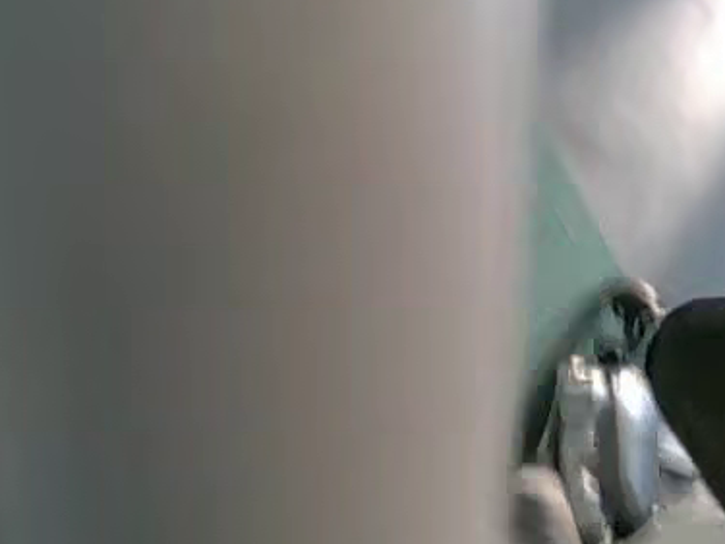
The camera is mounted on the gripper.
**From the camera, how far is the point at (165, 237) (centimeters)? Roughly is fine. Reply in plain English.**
The distance from the camera to the point at (165, 237) is 8 cm.

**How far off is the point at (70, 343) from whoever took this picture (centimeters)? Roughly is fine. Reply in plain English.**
Measured from the camera, the point at (70, 343) is 7 cm away.

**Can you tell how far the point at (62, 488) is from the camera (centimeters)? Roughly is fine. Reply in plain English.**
The depth of the point at (62, 488) is 7 cm.

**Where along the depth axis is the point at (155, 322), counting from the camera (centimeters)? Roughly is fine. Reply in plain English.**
Relative to the camera, the point at (155, 322) sits at a depth of 7 cm.

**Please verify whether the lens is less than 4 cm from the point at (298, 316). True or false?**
false

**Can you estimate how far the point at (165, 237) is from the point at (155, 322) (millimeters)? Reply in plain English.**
A straight line from the point at (155, 322) to the point at (165, 237) would be 10 mm long.

